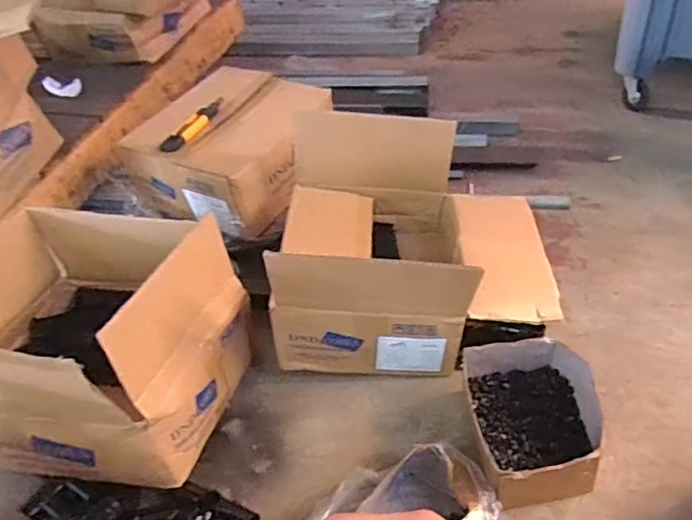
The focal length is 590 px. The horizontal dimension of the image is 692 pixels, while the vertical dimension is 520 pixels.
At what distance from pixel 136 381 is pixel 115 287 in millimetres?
381

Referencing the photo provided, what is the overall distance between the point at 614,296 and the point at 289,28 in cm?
160.0

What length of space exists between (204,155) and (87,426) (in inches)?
21.37

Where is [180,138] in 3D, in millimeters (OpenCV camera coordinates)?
(-293, -214, 1139)

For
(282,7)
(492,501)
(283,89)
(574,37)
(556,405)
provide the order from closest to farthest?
(492,501)
(556,405)
(283,89)
(574,37)
(282,7)

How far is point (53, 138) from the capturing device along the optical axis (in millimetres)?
1234

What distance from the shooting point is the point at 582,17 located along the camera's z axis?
75.33 inches

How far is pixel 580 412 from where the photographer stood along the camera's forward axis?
2.552 feet

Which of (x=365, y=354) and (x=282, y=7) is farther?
(x=282, y=7)

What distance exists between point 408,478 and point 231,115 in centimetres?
76.3

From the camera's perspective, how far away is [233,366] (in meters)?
0.891

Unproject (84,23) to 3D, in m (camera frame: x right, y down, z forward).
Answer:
(-0.595, -0.539, 1.509)

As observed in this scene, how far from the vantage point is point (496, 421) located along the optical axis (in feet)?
2.607

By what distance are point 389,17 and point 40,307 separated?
5.240 feet

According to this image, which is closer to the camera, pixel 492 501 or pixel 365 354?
pixel 492 501

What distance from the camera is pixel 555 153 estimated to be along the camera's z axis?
130.8 centimetres

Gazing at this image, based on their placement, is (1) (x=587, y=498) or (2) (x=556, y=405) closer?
(1) (x=587, y=498)

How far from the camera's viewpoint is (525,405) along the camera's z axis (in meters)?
0.812

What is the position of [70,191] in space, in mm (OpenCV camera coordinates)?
(-541, -129, 1267)

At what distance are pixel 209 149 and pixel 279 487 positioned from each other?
61.4 cm

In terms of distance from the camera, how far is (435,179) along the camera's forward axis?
3.425 ft

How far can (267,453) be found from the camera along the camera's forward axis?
85.7 centimetres

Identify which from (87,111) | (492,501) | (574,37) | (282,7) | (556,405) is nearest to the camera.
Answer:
(492,501)
